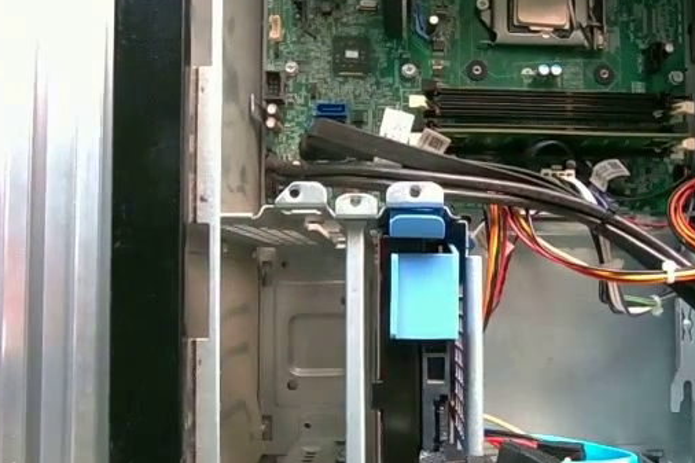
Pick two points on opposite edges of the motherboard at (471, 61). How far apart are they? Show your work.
True size ≈ 24.3 cm
Edge pixels: (267, 61), (684, 61)
Apparent size = 684 − 267 = 417 px
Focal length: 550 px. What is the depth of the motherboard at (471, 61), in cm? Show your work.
Depth = focal length × true size ÷ apparent size = 550 × 24.3 ÷ 417 = 32.1 cm
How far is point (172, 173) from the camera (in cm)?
14.3
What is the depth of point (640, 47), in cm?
31.7
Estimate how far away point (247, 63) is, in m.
0.270
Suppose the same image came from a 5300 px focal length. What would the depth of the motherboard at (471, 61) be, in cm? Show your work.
Depth = focal length × true size ÷ apparent size = 5300 × 24.3 ÷ 417 = 308.8 cm
